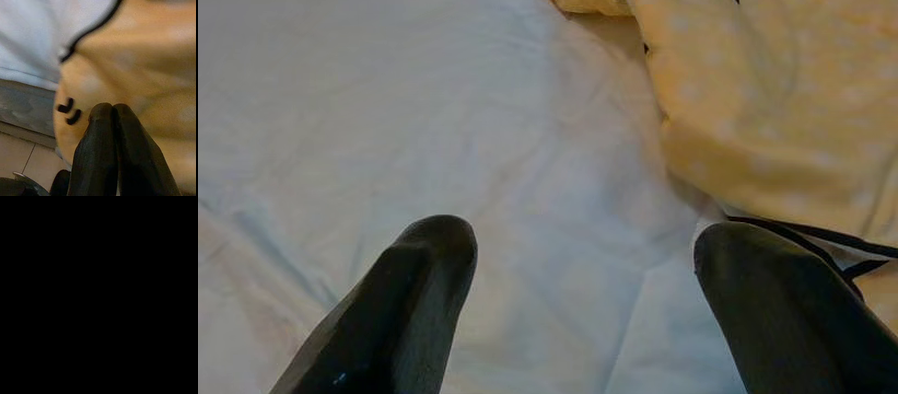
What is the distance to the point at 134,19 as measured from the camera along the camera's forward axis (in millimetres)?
88

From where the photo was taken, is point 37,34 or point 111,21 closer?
point 111,21

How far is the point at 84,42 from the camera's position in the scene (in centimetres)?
10.3

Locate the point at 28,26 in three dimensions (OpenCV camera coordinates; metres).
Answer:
(-0.052, -0.054, 0.124)

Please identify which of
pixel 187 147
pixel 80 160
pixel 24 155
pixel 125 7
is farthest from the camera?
pixel 24 155

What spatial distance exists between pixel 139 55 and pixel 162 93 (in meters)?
0.03

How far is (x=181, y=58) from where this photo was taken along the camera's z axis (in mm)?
80

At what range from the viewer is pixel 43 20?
118 millimetres

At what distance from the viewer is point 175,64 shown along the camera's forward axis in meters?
0.08

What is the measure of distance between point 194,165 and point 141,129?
0.07 meters

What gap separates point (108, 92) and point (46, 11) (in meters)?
0.07

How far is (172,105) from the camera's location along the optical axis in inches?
3.91

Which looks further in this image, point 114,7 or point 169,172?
point 114,7

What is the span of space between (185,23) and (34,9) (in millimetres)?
104

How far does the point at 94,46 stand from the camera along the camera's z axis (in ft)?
0.33

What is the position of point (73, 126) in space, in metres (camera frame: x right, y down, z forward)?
(-0.017, 0.021, 0.120)

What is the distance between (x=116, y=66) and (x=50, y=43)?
5.3 cm

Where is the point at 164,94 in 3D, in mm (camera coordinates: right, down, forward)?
(39, -2, 97)

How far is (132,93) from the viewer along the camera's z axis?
0.343 ft

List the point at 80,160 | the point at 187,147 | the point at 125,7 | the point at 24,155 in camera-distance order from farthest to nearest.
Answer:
the point at 24,155
the point at 187,147
the point at 125,7
the point at 80,160

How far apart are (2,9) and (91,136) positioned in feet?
0.42

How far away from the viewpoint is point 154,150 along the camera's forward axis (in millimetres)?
64

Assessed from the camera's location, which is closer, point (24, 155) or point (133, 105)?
point (133, 105)
